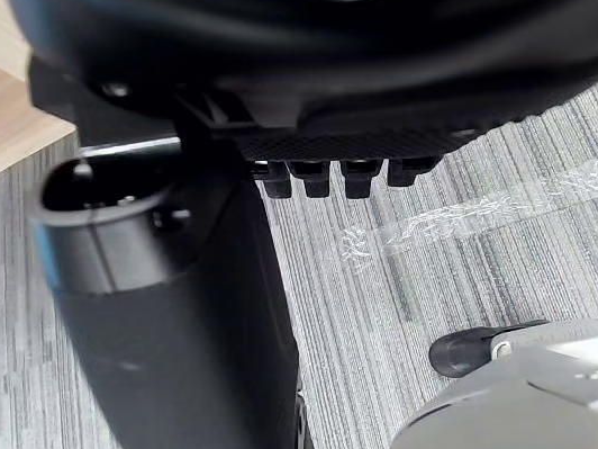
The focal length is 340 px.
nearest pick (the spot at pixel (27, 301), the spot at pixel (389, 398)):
The spot at pixel (389, 398)
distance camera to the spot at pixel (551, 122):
549mm
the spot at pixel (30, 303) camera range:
914mm
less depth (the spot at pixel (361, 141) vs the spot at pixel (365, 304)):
The spot at pixel (361, 141)
